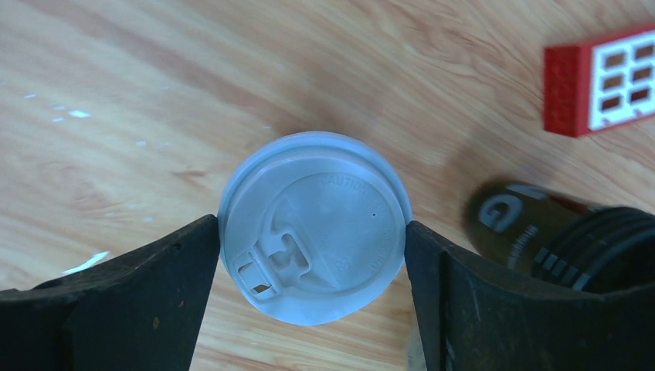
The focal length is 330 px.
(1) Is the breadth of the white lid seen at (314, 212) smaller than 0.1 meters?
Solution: yes
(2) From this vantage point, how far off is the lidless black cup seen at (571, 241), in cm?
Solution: 17.0 centimeters
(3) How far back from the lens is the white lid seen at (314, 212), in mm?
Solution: 135 millimeters
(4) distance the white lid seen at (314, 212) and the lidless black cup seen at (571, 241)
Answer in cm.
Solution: 13.8 centimeters
